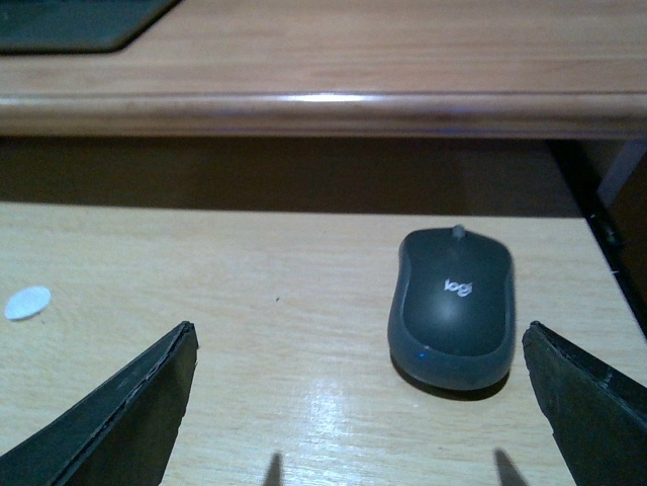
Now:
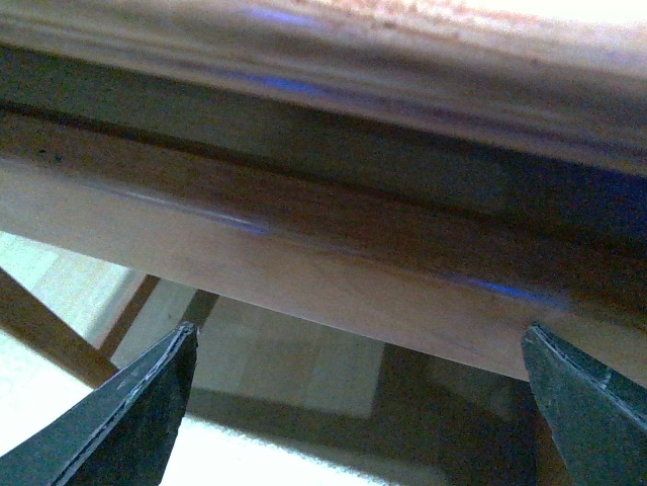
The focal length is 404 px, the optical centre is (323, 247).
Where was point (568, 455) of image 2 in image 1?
on the gripper
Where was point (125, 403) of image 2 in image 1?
on the gripper
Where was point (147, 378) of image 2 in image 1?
on the gripper
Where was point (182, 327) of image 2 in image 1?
on the gripper
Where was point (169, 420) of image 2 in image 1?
on the gripper
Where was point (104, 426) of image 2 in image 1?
on the gripper
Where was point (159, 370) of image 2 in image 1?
on the gripper
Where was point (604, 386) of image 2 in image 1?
on the gripper
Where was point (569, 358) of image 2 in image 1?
on the gripper
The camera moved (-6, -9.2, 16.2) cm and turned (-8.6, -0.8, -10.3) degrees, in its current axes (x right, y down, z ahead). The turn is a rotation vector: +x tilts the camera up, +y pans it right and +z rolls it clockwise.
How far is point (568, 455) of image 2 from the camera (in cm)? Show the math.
Same point in image 1: it moves with the camera, so can't triangulate
Depth by eye ~ 8.5 cm
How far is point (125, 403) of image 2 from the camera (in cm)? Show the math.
Same point in image 1: it moves with the camera, so can't triangulate
Depth by eye ~ 7.1 cm
